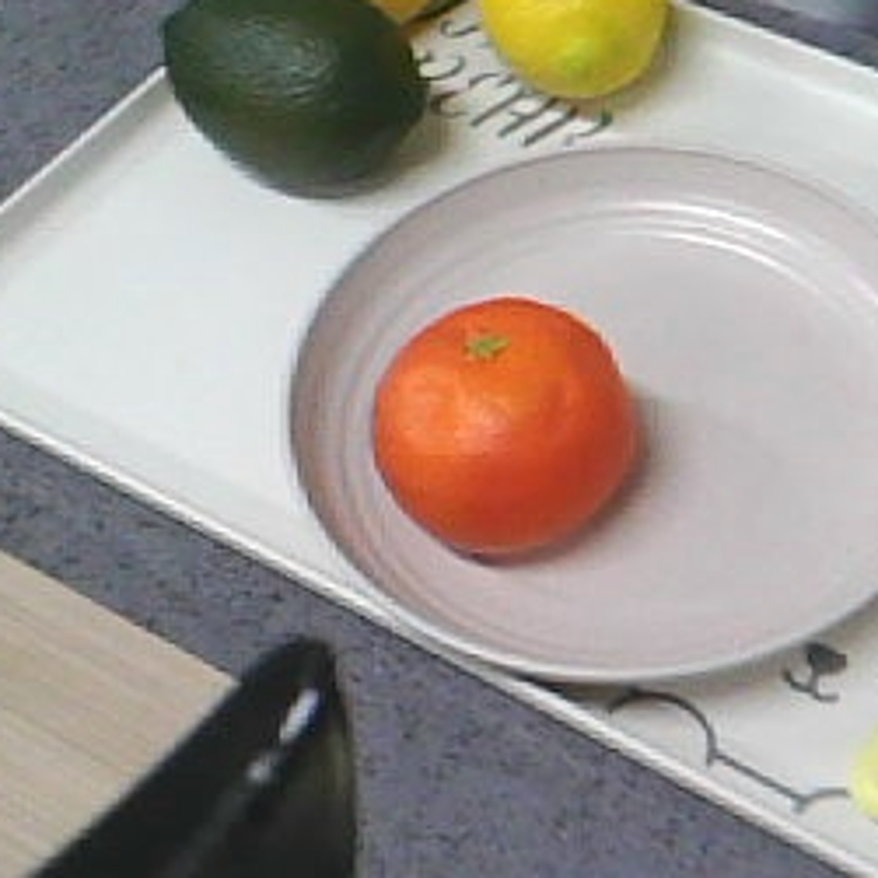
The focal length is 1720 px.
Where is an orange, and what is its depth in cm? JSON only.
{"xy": [505, 407], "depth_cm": 45.0}
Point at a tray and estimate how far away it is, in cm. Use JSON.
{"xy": [124, 316], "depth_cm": 54.9}
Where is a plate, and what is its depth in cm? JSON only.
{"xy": [792, 351], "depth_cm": 54.0}
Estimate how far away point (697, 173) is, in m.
0.57
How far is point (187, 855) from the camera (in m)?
0.09
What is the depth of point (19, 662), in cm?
45.1
